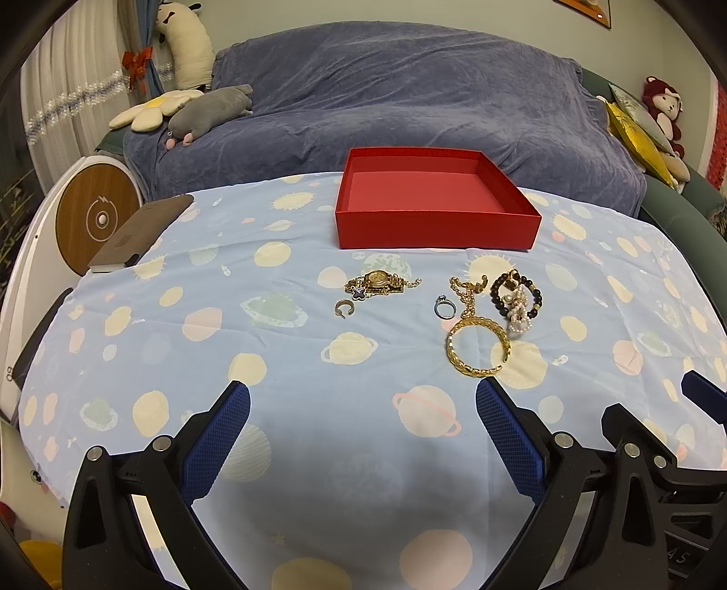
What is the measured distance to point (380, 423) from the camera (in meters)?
0.19

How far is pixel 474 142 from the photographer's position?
74.6cm

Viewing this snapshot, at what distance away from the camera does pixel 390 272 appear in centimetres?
29.1

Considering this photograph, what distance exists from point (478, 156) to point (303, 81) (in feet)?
3.54

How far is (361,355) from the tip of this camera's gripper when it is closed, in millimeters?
95

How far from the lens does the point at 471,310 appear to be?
254mm

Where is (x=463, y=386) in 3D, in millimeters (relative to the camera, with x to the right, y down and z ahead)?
(76, 63, 202)

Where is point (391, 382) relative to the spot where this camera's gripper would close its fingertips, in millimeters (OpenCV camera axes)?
(20, 24, 78)

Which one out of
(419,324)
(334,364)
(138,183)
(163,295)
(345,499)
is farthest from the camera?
(138,183)

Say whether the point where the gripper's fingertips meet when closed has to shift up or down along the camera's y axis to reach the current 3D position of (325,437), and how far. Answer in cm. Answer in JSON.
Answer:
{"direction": "down", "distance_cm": 5.8}

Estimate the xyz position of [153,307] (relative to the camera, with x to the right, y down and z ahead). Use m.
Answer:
(-0.255, 0.003, 0.269)

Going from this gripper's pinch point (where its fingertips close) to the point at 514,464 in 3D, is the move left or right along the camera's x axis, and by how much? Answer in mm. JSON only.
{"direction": "right", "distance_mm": 49}

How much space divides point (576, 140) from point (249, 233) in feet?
4.13

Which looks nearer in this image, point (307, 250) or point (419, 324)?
point (419, 324)

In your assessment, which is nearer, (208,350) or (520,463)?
(520,463)

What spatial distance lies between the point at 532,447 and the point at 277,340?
21.5 cm

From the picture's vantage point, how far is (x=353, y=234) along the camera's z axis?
0.998 feet

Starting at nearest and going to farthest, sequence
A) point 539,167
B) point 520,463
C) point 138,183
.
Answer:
point 520,463 < point 539,167 < point 138,183

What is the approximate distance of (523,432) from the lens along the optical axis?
0.07 m

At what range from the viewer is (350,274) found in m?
0.29

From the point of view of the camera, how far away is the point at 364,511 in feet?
0.47

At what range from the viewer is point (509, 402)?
87mm

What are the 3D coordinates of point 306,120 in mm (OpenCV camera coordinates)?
(-215, -679, 854)

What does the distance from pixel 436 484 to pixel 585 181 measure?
1.12 metres

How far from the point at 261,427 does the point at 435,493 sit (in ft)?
0.43

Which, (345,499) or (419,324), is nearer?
(345,499)

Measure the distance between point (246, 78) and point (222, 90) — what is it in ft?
0.92
